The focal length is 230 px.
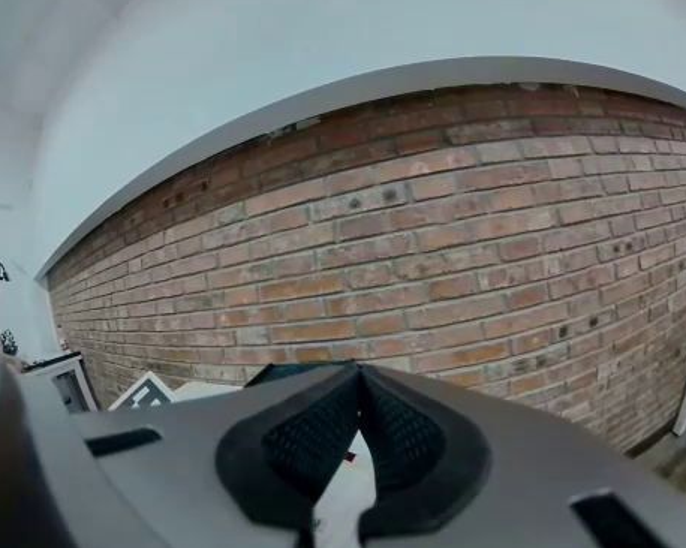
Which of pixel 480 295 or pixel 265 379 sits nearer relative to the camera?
pixel 480 295

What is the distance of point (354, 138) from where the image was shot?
1.650 ft

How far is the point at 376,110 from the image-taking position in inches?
18.92

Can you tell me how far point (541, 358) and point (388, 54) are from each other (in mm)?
797

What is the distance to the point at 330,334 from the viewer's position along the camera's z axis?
57.1 cm

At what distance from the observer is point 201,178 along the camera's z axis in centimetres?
62.5

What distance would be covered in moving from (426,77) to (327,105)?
23.0cm

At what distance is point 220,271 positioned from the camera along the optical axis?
63.4 cm

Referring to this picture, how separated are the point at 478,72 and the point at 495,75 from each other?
48 mm

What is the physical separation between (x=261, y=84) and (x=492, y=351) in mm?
831

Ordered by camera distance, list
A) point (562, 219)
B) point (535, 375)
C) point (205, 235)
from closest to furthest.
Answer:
1. point (562, 219)
2. point (535, 375)
3. point (205, 235)

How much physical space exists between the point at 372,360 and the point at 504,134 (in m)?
0.656

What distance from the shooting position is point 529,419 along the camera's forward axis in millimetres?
52

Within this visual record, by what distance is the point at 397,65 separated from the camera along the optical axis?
1.083 ft

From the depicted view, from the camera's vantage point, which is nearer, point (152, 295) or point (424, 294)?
point (424, 294)

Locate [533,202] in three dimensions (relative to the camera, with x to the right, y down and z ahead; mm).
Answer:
(454, -164, 419)

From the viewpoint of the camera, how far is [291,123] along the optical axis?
1.604 ft

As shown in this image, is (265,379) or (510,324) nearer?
(510,324)

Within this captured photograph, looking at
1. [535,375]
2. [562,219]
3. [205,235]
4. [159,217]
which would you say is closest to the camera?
[562,219]

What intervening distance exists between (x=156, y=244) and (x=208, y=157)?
0.376 meters

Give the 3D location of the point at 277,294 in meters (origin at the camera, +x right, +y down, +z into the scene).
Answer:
(-0.173, 0.055, 0.594)

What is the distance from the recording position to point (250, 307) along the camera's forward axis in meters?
0.620

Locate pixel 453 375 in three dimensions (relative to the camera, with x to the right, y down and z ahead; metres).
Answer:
(0.271, 0.258, 0.510)
